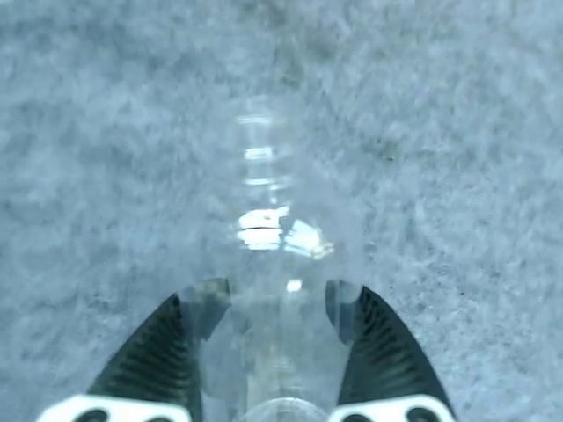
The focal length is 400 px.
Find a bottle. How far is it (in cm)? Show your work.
Position in the image: (286, 242)
Edges: (212, 256), (361, 263)
Span in the image = sqrt((361 - 212)^2 + (263 - 256)^2) = 149 px
Actual span ≈ 4.9 cm
Distance from the camera = focal length * actual span / span in the image = 400 * 4.9 / 149 = 13.2 cm
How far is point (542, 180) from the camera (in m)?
0.141
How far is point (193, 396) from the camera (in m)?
0.086
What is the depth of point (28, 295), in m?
0.133
